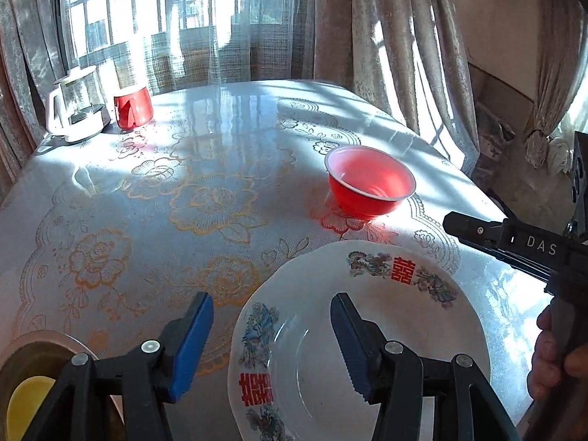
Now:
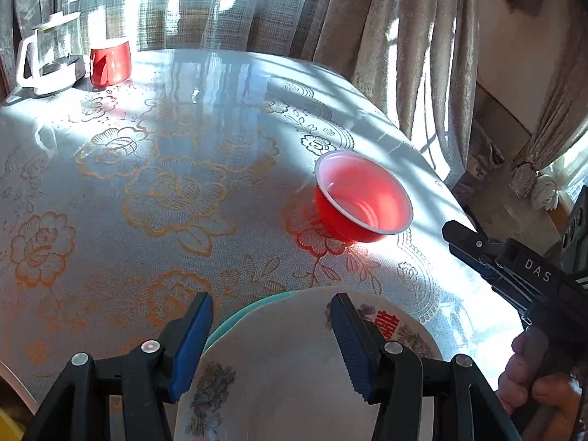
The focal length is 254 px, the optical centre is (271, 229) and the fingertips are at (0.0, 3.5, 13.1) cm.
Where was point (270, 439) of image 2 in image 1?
[316, 380]
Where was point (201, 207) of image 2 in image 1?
[237, 208]
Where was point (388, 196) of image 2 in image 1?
[394, 175]
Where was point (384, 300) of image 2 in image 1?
[400, 250]
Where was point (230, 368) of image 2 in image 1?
[274, 308]
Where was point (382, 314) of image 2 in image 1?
[398, 260]
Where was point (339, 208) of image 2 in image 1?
[350, 187]
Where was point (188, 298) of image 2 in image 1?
[234, 276]
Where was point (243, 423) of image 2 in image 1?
[290, 361]
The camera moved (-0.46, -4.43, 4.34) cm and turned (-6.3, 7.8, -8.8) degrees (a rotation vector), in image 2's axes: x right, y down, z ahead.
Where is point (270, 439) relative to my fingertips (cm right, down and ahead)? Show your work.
Same point in image 1: (316, 380)
Lens distortion: too large to triangulate
Estimated depth ≈ 12.3 cm
Right of the camera ≈ -0.1 cm
Down from the camera ≈ 13.6 cm
Offset = (right, down, depth) - fingertips = (-0.1, 13.6, 12.3) - (0.0, 3.5, 13.1) = (-0.1, 10.1, -0.8) cm
Between the fingers? no
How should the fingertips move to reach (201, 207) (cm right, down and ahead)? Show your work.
Same point in image 1: (237, 208)
Lens distortion: small
With the camera's turn undone = (237, 208) rotated by (6.3, -7.8, 8.8) degrees = (206, 171)
Parallax in y = 171 - 207 = -36 px
Pixels from centre = 171 - 229 = -58 px
Depth = (focal length * move down - pixels from centre * move ahead) / parallax = (254 * (-4.43) - (-58) * 4.34) / (-36) = (-1125.22 - (-251.72)) / (-36) = -873.5 / (-36) = 24.3 cm
Right of the camera ≈ -6.9 cm
Down from the camera ≈ -2.2 cm
Offset = (right, down, depth) - fingertips = (-6.9, -2.2, 24.3) - (0.0, 3.5, 13.1) = (-6.9, -5.7, 11.2) cm
Between the fingers? no
